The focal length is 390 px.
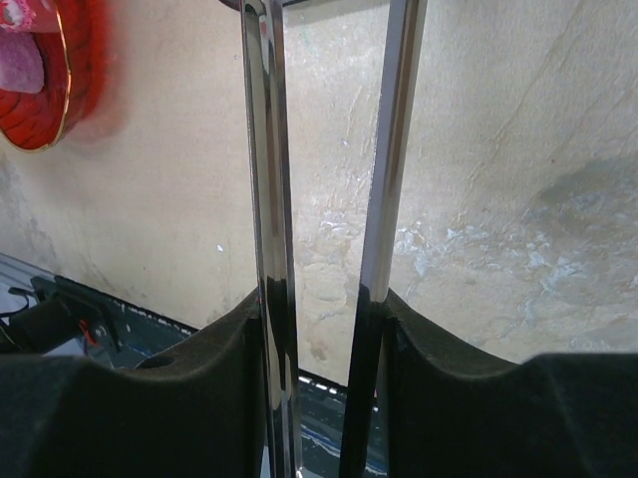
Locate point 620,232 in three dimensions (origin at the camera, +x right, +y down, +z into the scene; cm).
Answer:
(11.5, -0.5, 15.0)

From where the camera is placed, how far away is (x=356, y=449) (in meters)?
0.11

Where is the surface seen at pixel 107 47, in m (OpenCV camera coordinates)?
(-0.153, -0.138, 0.271)

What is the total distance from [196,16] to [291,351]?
203mm

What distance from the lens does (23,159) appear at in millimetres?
431

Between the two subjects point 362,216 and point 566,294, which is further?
point 362,216

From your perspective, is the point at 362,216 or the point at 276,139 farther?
the point at 362,216

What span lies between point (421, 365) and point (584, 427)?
3.9cm

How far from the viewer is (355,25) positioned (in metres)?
0.17

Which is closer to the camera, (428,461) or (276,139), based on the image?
(428,461)

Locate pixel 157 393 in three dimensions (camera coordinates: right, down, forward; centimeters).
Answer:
(-2.0, 1.8, 4.6)

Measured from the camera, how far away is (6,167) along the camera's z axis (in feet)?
1.53

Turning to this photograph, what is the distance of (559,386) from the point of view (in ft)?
0.11

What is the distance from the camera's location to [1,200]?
0.53m

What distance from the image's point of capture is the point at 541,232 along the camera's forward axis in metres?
0.17

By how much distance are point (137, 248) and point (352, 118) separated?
0.890 ft

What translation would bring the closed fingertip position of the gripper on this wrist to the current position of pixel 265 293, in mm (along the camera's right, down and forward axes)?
(-15, -3, -46)

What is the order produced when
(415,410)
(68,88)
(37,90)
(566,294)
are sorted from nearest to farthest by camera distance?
(415,410) < (566,294) < (68,88) < (37,90)

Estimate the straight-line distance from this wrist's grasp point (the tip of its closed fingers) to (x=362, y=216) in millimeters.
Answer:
75

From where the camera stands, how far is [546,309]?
17.9 centimetres

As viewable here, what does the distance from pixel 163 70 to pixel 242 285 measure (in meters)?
0.16

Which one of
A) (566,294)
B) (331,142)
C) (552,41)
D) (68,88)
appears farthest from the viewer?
(68,88)

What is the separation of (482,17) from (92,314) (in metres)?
0.51

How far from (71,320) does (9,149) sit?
8.60 inches

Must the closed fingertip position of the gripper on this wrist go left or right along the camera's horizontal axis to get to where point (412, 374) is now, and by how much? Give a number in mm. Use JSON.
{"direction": "right", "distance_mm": 17}

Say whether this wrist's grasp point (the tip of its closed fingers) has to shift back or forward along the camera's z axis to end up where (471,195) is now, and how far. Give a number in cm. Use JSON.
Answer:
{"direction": "forward", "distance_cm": 2.7}

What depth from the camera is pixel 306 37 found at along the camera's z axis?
188mm
